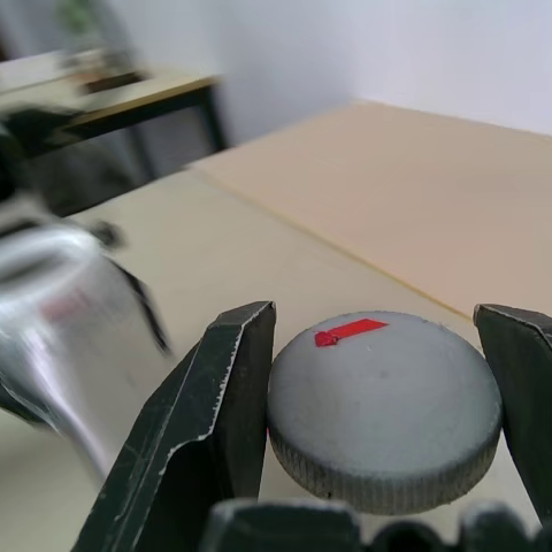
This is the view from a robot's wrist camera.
The width across the round grey ribbed screw lid near (385, 405) works out to 4.2 cm.
The direct distance between the narrow red strip near (327, 338) and the round grey ribbed screw lid near (385, 405) works out to 2.2 cm.
